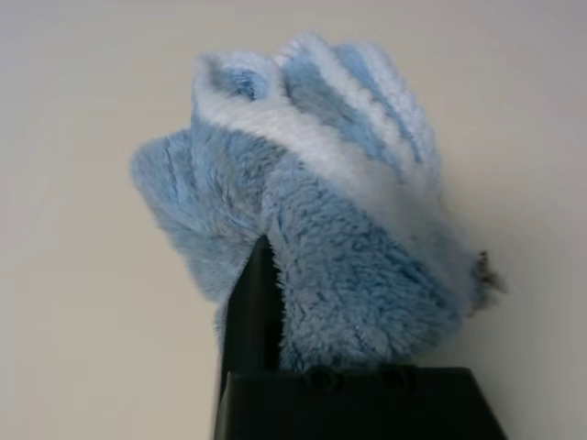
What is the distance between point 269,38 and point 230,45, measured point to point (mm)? 28
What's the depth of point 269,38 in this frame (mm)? 258
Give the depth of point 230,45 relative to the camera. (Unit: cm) 25.8
